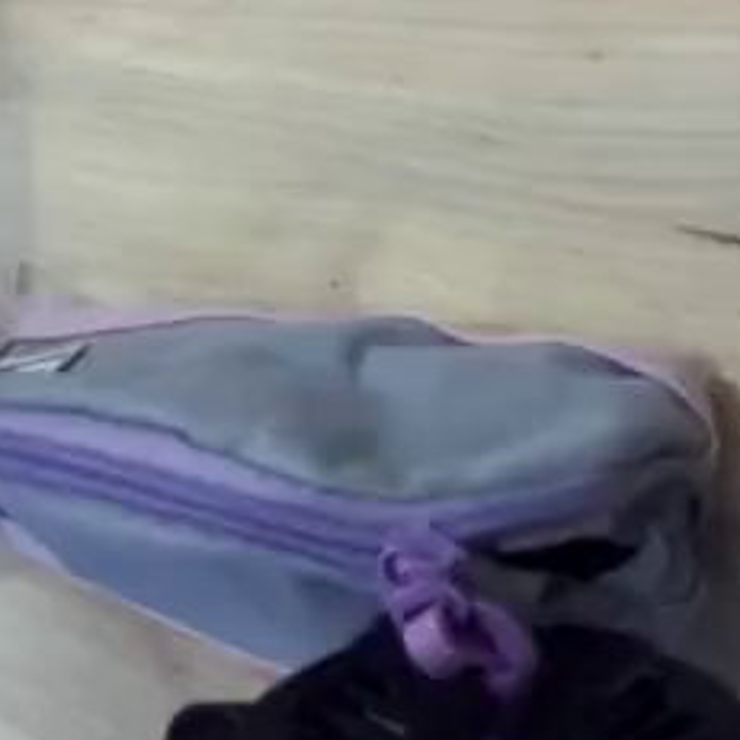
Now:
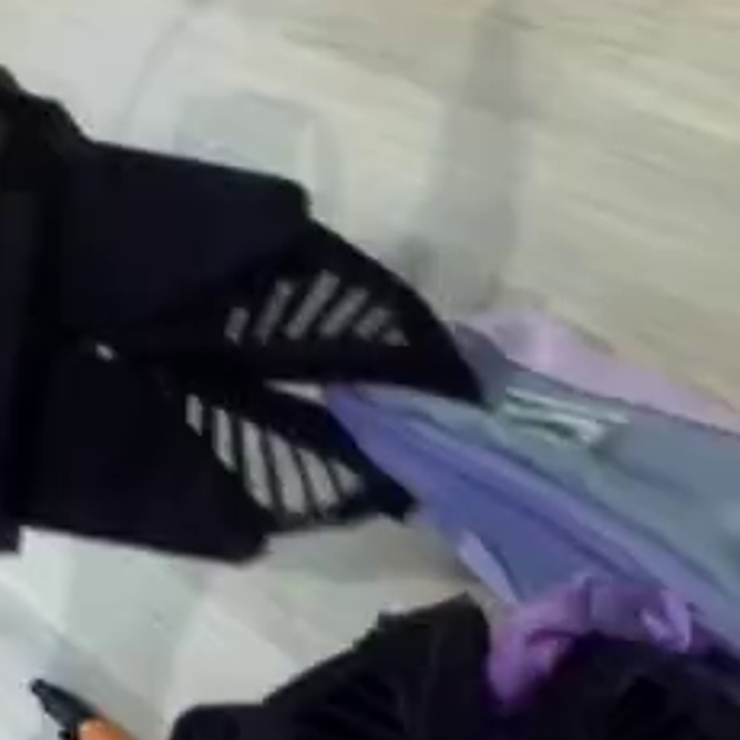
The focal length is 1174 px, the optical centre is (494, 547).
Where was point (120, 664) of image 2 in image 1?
out of view
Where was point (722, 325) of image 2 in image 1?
[219, 263]
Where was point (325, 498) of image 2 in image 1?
out of view
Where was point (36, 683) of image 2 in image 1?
out of view
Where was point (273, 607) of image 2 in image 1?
out of view
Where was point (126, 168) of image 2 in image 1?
out of view
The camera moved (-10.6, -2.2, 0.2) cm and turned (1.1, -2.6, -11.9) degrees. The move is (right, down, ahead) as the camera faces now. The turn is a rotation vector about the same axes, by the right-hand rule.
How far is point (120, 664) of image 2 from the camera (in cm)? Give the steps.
In image 1: out of view, so can't triangulate
Depth by eye ≈ 41.6 cm
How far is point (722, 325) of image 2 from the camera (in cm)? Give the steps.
In image 1: (219, 263)
Lens distortion: small
Corrected for the turn = (219, 263) rotated by (-1.1, 2.6, 11.9) degrees = (336, 244)
Parallax in x = 336 - 722 = -386 px
Pixels from centre = 336 - 494 = -158 px
Depth = (focal length · move right - pixels from centre · move ahead) / parallax = (1174 · (-10.6) - (-158) · 0.2) / (-386) = (-12444.4 - (-31.6)) / (-386) = -12412.8 / (-386) = 32.2 cm
